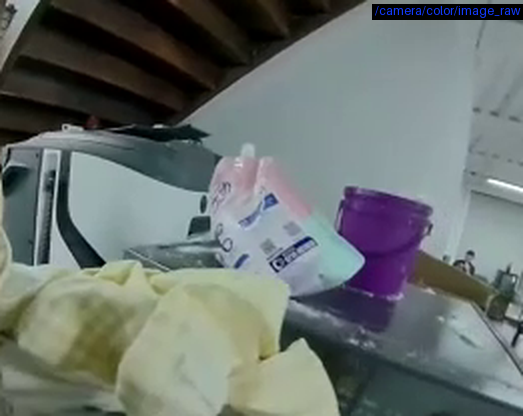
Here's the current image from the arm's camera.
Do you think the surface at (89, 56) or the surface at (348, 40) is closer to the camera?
the surface at (89, 56)

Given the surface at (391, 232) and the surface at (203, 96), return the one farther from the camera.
the surface at (203, 96)

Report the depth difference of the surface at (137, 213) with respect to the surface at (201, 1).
-0.69 m

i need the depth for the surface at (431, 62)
1.58 m

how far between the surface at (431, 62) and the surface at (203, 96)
1.36 m

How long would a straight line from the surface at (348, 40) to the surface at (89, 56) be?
1.38 m

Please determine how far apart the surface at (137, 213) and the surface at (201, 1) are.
1.24 m

